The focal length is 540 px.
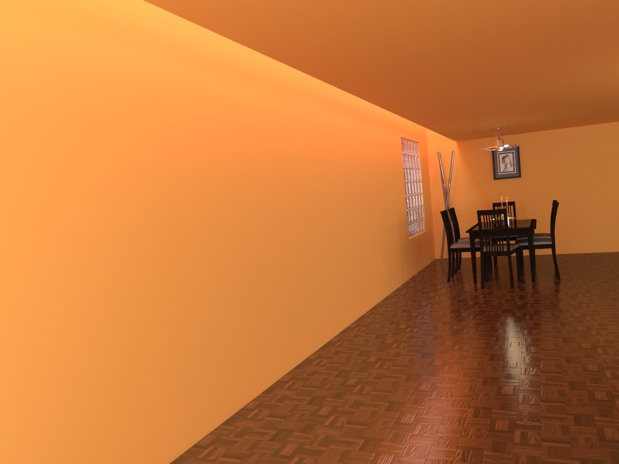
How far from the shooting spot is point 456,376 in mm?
3001

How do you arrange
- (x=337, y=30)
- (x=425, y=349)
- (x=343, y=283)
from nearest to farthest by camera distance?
(x=337, y=30) → (x=425, y=349) → (x=343, y=283)

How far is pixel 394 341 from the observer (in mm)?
3832

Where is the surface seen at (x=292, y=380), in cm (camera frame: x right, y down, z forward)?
(-10, 88, 318)

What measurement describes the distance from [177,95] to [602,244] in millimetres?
6630

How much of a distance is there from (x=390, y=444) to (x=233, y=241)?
1268 mm

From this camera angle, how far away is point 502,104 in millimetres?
4509

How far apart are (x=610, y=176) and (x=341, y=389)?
19.2 feet

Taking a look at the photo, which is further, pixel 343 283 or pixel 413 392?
pixel 343 283

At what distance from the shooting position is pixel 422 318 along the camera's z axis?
4441 millimetres

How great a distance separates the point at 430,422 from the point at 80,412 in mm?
1489

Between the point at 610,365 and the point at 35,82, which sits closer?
the point at 35,82

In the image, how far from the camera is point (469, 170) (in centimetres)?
781

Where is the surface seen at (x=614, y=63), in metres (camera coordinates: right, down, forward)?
(1.84, -1.02, 3.23)

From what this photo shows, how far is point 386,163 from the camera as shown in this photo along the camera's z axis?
5803mm

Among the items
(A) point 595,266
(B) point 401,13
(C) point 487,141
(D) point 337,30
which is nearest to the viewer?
(B) point 401,13

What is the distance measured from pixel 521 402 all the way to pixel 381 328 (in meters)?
1.72

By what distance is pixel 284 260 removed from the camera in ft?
11.1

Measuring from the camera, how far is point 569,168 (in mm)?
7292

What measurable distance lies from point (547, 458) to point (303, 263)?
6.50ft

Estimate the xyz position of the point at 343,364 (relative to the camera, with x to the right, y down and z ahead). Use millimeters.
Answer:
(216, 841, 3397)

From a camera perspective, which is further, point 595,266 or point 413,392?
point 595,266

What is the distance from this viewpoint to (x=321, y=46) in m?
2.33
